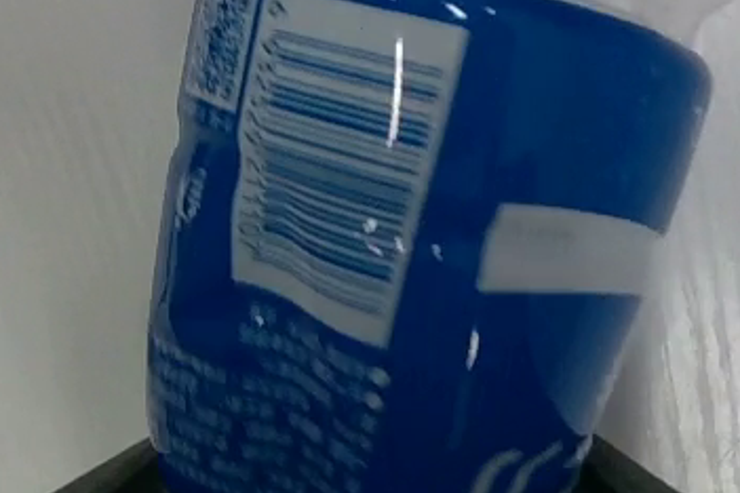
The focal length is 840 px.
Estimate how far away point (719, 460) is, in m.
0.145
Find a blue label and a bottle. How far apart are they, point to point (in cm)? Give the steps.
Blue label: pixel (429, 165), depth ≈ 8.7 cm
Bottle: pixel (443, 95), depth ≈ 8.5 cm
Difference across the image ≈ 0.7 cm
Depth difference = 8.7 − 8.5 = 0.2 cm
Straight-line distance = √(difference across the image² + depth difference²) = √(0.7² + 0.2²) = 0.7 cm
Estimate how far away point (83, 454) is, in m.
0.164
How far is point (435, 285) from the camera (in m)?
0.091
